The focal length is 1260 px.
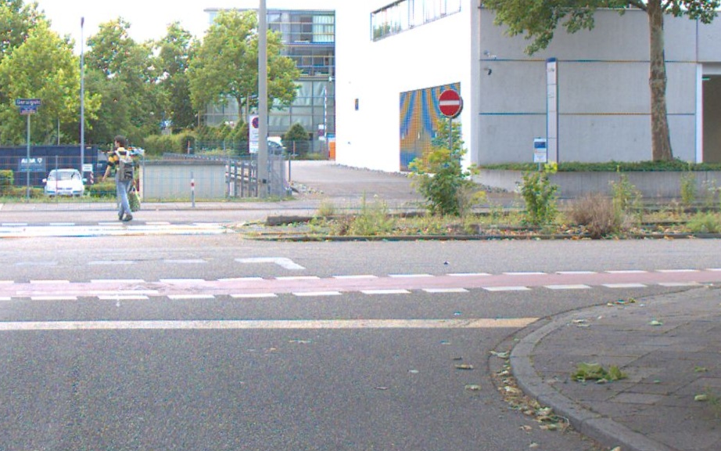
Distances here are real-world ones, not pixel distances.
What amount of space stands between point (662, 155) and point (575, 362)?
33.3 meters

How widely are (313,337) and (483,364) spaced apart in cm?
167

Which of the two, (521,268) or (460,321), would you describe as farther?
(521,268)

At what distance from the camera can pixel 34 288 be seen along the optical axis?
45.0 feet

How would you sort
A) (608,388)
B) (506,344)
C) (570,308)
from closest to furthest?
1. (608,388)
2. (506,344)
3. (570,308)

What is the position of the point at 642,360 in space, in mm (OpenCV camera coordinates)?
(1988, 905, 9197)

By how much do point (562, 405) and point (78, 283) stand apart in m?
7.75

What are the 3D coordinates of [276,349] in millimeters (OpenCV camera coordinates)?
(-657, 918, 9830)

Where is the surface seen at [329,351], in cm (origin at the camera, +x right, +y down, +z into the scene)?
(-25, 92, 987)

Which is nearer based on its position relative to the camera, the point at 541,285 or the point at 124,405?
the point at 124,405

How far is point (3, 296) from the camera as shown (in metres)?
13.1

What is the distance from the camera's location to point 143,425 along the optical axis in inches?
275

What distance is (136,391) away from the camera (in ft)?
26.4

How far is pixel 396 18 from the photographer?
184 ft

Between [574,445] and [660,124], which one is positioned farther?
[660,124]

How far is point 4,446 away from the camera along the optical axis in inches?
261

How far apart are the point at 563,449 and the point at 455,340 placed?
3798 mm

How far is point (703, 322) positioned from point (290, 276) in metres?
5.66

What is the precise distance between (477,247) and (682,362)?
10.9m

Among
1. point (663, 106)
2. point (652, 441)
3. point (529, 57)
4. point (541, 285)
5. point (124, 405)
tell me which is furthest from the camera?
point (529, 57)

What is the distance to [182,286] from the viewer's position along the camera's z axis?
46.2ft

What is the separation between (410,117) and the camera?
5415cm

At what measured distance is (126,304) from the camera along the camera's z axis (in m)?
12.5
